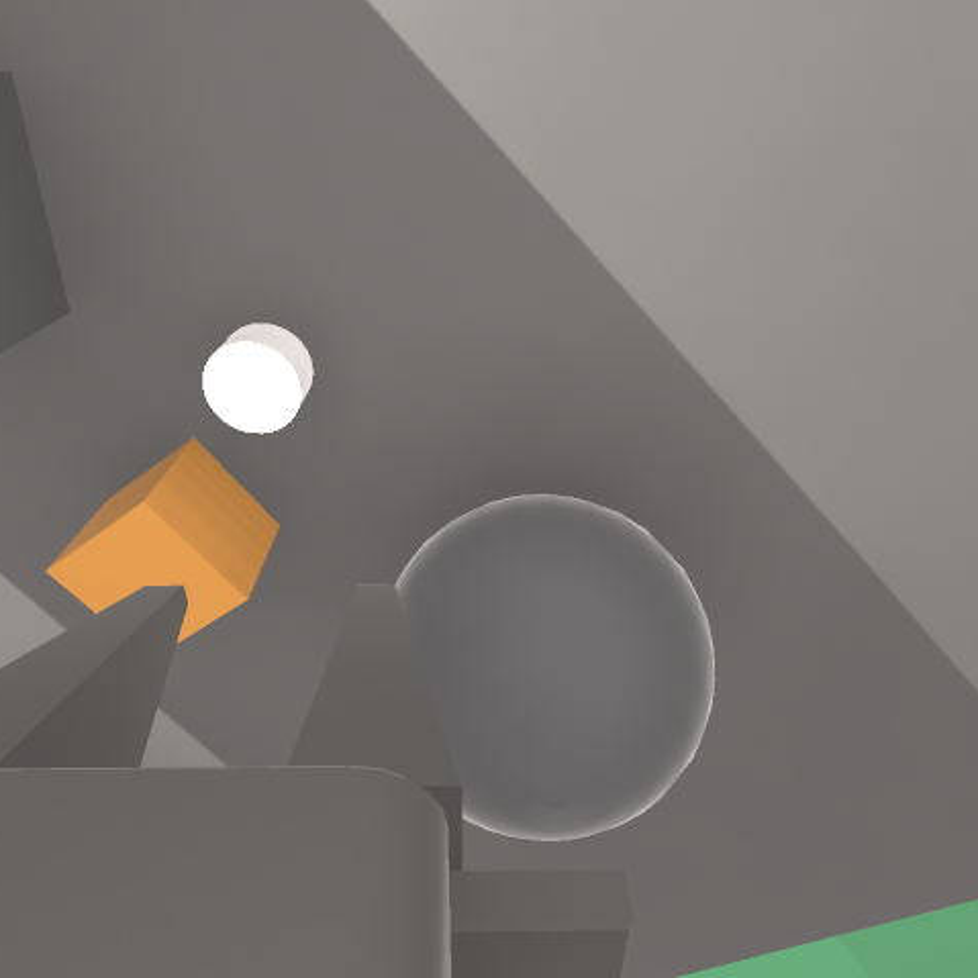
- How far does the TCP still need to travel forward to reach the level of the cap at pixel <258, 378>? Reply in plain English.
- The along-axis distance from the fingertips to the cap at pixel <258, 378> works out to 4.0 cm.
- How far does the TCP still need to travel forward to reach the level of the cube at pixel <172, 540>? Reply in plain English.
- The along-axis distance from the fingertips to the cube at pixel <172, 540> works out to 2.4 cm.
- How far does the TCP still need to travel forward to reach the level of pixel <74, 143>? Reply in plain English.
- The along-axis distance from the fingertips to pixel <74, 143> works out to 5.3 cm.
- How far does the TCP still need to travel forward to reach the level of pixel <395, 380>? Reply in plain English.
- The along-axis distance from the fingertips to pixel <395, 380> works out to 5.2 cm.
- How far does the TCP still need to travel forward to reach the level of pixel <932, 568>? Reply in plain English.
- The along-axis distance from the fingertips to pixel <932, 568> works out to 4.8 cm.
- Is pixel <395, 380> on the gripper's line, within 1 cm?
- No
